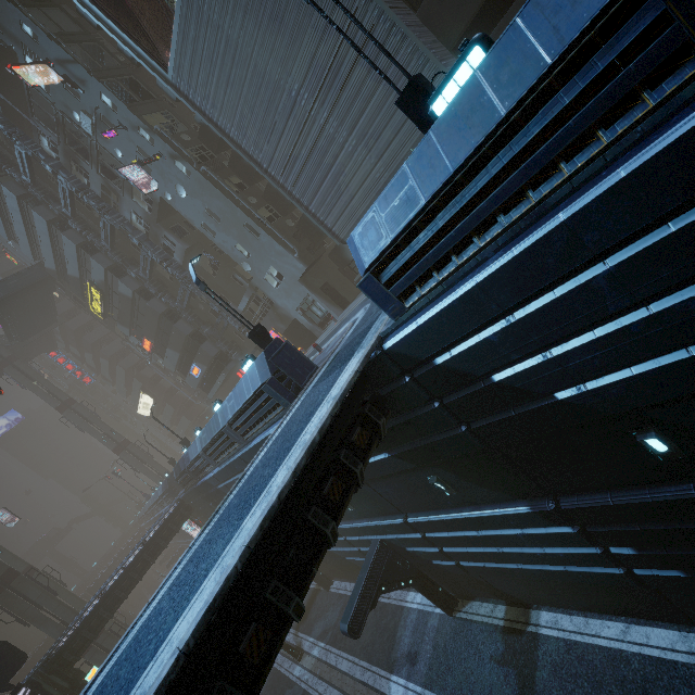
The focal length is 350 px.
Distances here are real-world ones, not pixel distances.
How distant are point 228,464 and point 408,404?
1340cm

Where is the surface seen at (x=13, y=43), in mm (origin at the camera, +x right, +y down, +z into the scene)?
(-22267, -20239, 23172)

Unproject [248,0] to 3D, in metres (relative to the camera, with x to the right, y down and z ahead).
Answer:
(-4.12, -14.38, 14.40)

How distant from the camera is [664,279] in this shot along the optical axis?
4.64 meters

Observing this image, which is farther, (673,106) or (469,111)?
(469,111)

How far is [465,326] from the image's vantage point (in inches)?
255

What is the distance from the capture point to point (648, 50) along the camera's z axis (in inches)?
148

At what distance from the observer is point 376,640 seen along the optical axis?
60.0ft

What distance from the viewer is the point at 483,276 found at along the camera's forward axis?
573 centimetres

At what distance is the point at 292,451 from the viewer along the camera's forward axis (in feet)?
22.5

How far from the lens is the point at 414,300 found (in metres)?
7.14

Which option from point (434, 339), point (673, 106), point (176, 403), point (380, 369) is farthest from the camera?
point (176, 403)

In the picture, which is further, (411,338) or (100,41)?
(100,41)

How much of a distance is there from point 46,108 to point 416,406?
3524 cm

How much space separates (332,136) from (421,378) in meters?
13.8

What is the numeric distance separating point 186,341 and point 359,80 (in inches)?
1054

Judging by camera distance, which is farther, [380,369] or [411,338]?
[380,369]

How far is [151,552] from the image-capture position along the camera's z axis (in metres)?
28.5

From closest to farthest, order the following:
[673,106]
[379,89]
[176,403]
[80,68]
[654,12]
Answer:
[654,12] < [673,106] < [379,89] < [80,68] < [176,403]

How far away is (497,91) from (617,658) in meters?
15.3

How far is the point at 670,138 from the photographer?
12.5ft

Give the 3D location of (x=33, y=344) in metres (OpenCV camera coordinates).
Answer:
(-45.35, -0.39, 50.12)

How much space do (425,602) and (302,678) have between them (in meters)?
10.1
